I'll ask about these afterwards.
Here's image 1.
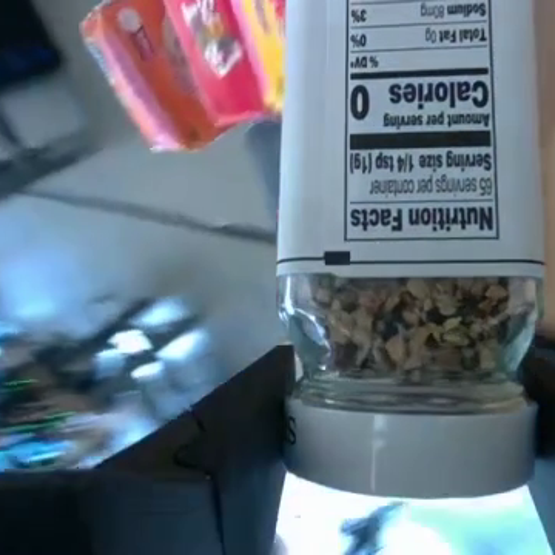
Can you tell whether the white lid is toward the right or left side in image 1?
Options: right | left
right
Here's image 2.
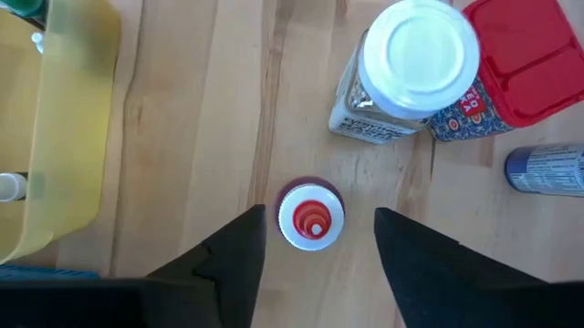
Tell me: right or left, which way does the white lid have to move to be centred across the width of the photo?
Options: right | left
left
